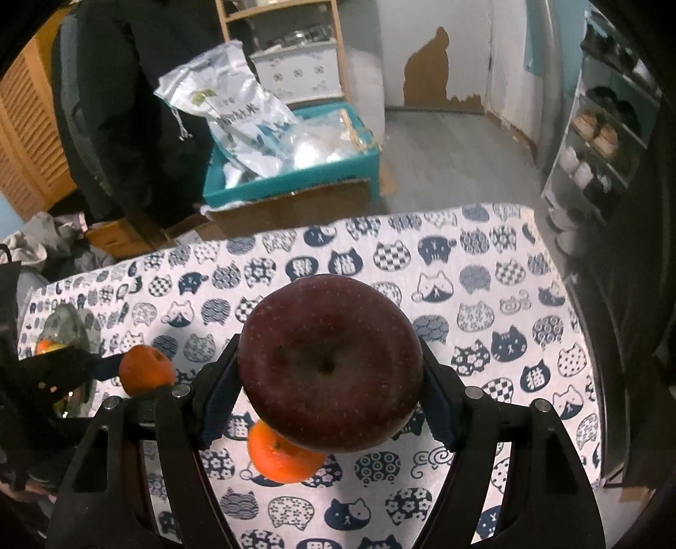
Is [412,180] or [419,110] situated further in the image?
[419,110]

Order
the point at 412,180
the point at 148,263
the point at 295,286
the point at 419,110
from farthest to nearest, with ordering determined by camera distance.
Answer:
the point at 419,110, the point at 412,180, the point at 148,263, the point at 295,286

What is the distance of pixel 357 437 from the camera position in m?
0.07

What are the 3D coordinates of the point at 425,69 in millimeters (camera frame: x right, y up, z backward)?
(563, 1167, -1070)

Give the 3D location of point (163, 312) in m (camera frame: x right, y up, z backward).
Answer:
(-0.214, -0.051, -0.290)

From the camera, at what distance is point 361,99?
87.5 cm

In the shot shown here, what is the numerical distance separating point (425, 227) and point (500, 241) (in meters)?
0.10

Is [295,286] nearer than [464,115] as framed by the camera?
Yes

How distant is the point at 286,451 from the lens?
0.524 ft

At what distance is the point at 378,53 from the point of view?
27.78 inches

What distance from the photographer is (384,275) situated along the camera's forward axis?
282mm

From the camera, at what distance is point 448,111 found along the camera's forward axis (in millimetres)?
1288

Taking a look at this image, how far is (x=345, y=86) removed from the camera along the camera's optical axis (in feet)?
1.84

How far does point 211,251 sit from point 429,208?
2.457ft

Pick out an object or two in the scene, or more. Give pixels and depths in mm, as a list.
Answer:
- dark red apple (329, 371): 80 mm
- glossy orange (279, 460): 157 mm

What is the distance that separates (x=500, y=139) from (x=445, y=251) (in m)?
1.36

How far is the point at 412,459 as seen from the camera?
0.18m

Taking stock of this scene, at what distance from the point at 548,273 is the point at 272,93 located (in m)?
0.65
